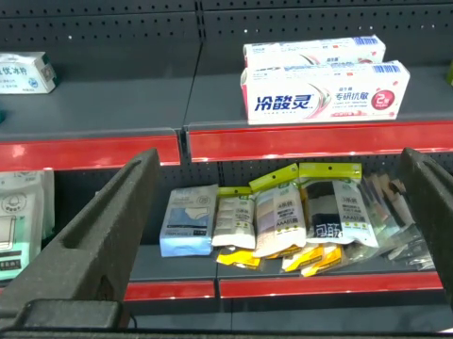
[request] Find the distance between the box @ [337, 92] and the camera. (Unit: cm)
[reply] 34.7
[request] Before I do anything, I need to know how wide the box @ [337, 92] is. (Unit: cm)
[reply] 6.3
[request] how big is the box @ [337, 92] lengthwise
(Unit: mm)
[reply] 183
